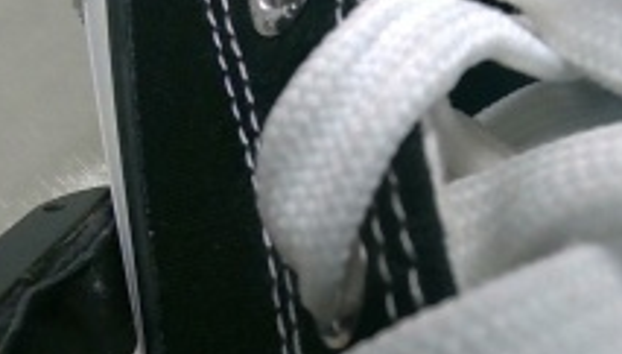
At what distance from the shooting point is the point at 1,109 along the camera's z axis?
1.210ft

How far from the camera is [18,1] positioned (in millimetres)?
396

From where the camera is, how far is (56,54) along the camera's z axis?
15.25 inches

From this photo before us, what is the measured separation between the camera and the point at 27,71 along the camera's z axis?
1.247ft

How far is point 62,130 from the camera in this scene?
370 millimetres
